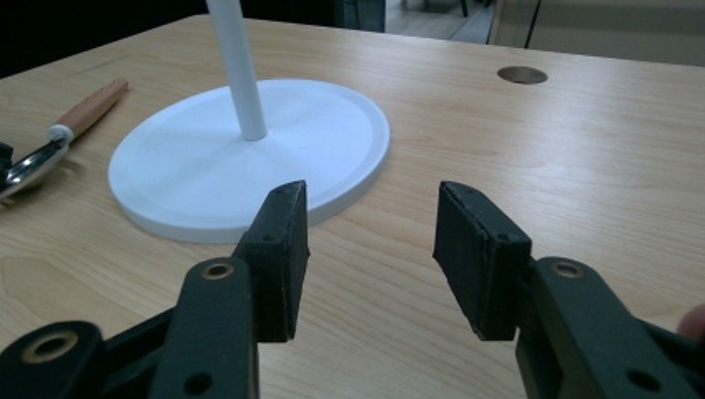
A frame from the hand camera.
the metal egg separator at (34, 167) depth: 24 cm
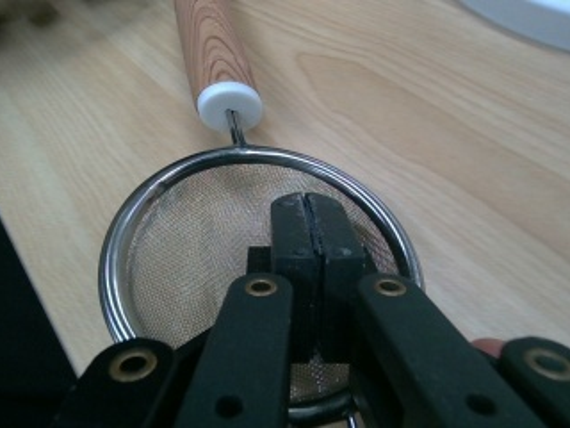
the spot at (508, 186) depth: 11 cm
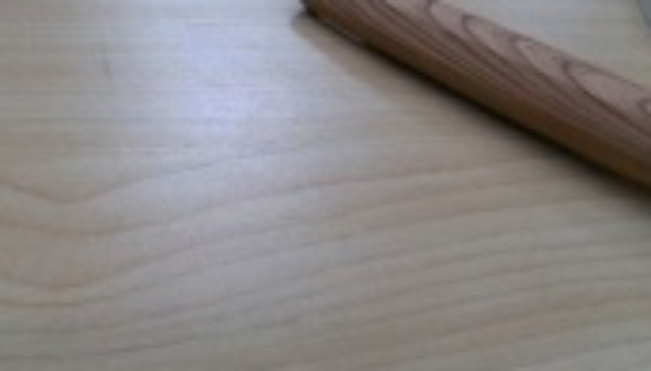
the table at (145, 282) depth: 16 cm
